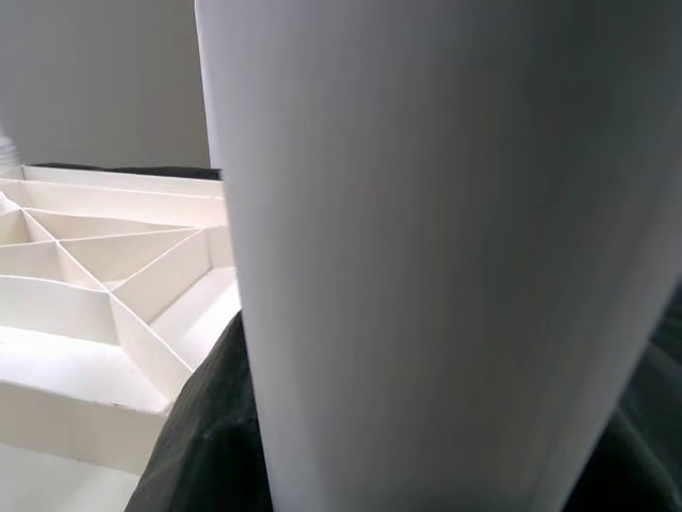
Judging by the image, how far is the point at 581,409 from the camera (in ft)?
0.18

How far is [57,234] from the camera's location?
36.5cm

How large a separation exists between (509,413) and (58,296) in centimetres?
29.3

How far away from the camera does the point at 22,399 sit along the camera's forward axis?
0.639 feet

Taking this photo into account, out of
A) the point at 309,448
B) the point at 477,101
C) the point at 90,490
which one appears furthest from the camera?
the point at 90,490

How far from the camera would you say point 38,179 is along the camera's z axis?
1.540 feet

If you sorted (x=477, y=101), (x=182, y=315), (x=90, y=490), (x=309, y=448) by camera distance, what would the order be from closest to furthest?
(x=477, y=101), (x=309, y=448), (x=90, y=490), (x=182, y=315)

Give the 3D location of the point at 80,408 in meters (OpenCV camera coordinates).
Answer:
(-0.115, 0.070, 0.190)

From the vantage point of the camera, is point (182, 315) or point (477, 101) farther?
point (182, 315)

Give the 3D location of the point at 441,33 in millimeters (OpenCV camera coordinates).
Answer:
(8, -18, 36)

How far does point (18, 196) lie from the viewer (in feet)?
1.43

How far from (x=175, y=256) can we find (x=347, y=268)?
0.31m

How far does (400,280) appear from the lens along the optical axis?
46 mm

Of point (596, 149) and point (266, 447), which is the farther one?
point (266, 447)

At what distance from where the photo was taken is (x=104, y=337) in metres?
0.28

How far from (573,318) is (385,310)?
2.1cm

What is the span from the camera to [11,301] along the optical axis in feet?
0.91

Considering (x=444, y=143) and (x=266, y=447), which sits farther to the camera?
(x=266, y=447)

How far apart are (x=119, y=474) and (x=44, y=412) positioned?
0.146ft

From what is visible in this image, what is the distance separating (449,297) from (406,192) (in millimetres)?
12

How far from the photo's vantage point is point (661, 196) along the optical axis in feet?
0.14

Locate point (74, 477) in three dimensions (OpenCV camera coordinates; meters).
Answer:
(-0.121, 0.103, 0.195)
